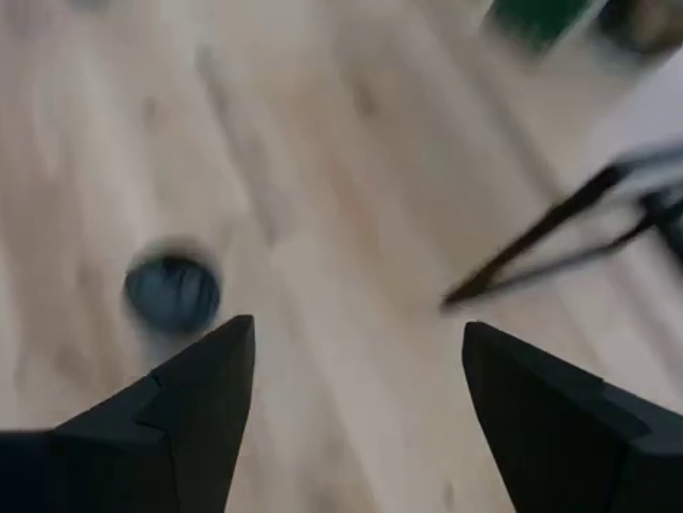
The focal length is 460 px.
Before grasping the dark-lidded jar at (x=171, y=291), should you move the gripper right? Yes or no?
no
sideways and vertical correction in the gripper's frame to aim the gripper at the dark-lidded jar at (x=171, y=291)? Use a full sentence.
To line the gripper up with the dark-lidded jar at (x=171, y=291) in its own frame, it should move 7.8 cm to the left and 3.1 cm down.
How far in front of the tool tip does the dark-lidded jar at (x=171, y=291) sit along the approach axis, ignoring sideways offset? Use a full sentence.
In the gripper's forward direction, the gap from the tips to the dark-lidded jar at (x=171, y=291) measures 9.5 cm.
